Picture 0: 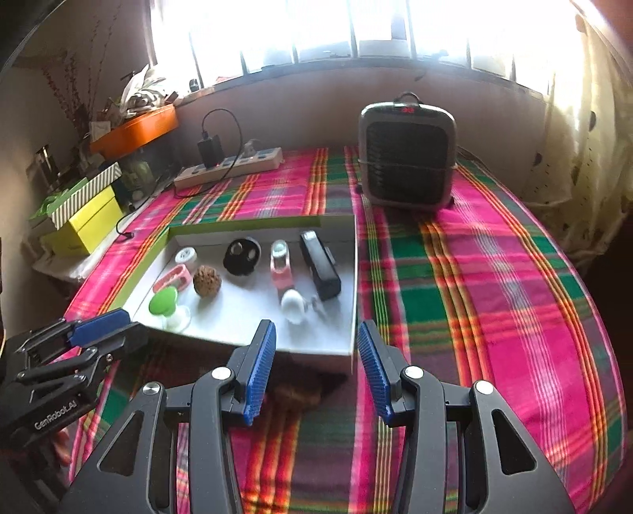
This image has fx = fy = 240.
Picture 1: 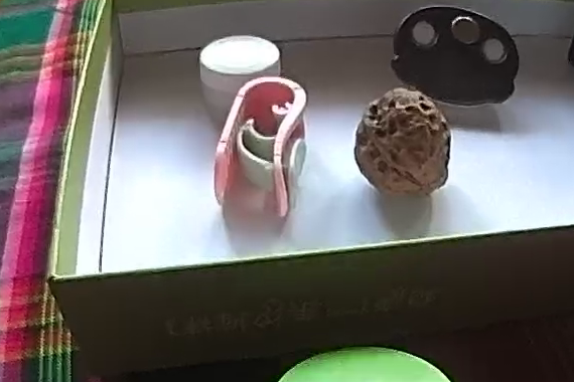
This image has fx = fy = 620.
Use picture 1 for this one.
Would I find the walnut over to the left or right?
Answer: Right
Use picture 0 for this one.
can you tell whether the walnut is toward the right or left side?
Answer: Left
